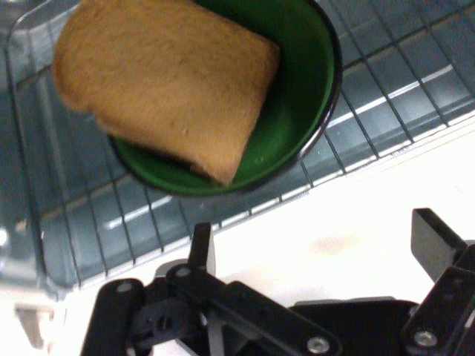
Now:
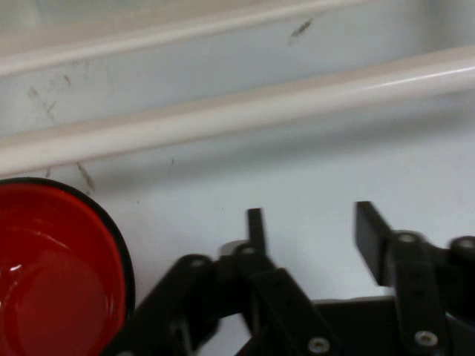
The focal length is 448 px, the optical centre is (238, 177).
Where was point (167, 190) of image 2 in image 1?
out of view
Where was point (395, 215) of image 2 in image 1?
out of view
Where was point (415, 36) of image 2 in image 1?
out of view
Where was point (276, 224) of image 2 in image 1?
out of view
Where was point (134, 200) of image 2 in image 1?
out of view
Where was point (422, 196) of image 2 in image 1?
out of view
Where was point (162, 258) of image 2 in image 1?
out of view
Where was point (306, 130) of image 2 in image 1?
out of view
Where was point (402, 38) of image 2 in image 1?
out of view
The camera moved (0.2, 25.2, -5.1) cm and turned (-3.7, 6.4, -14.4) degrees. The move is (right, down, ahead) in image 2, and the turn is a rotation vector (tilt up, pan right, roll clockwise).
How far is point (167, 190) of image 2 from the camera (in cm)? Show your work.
Same point in image 1: out of view, so can't triangulate
Estimated depth ≈ 34.4 cm
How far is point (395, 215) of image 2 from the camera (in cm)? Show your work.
Same point in image 1: out of view, so can't triangulate
Estimated depth ≈ 32.0 cm
